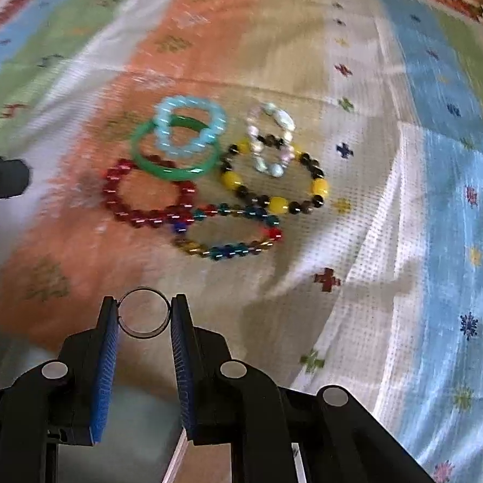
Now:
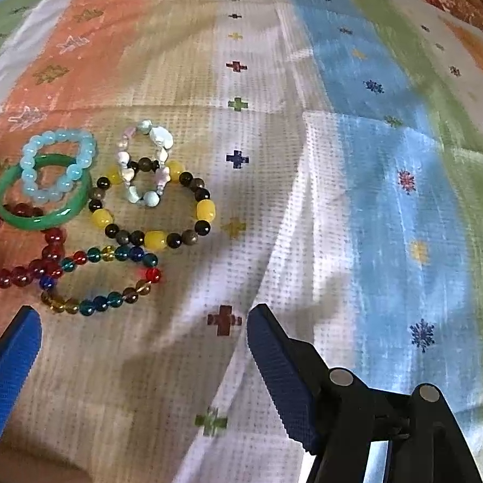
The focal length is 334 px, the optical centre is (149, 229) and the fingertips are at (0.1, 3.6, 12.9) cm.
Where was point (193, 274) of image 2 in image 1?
[306, 238]
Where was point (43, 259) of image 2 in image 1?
[177, 206]
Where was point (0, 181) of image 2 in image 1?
[134, 133]
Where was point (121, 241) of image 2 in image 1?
[249, 201]
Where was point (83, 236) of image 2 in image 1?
[213, 192]
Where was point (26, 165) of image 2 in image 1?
[161, 122]
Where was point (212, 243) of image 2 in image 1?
[323, 215]
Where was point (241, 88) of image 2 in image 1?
[348, 90]
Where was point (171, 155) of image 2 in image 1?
[293, 136]
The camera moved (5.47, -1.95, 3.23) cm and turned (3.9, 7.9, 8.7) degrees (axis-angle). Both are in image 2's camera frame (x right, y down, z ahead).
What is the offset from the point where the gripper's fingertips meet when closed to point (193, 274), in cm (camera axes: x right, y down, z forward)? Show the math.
In image 1: (306, 238)
Lens distortion: too large to triangulate
Depth by eye ~ 19.5 cm
Right of the camera = (x - centre x) * depth / focal length = (193 - 149) * 19.5 / 334 = 2.6 cm
Down from the camera = (y - centre y) * depth / focal length = (274 - 229) * 19.5 / 334 = 2.6 cm
From the fingertips = (right, down, depth) - fingertips = (2.6, 2.6, 19.5) - (0.1, 3.6, 12.9) = (2.5, -1.0, 6.6) cm
Would the fingertips close on that exact spot? no
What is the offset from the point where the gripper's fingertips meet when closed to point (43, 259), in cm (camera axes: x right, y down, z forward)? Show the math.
In image 1: (177, 206)
Lens distortion: small
With the camera's turn undone = (177, 206) rotated by (-3.9, -7.9, -8.7) degrees = (129, 228)
Disparity in x = 129 - 43 = 86 px
Pixels from centre = 129 - 149 = -20 px
Depth = (focal length * move right - pixels from centre * move ahead) / disparity = (334 * 5.47 - (-20) * 3.23) / 86 = (1826.98 - (-64.6)) / 86 = 1891.58 / 86 = 22.0 cm
Right of the camera ~ -7.3 cm
Down from the camera ~ 2.1 cm
From the fingertips = (right, down, depth) - fingertips = (-7.3, 2.1, 22.0) - (0.1, 3.6, 12.9) = (-7.4, -1.5, 9.1) cm
Would the fingertips close on that exact spot? no
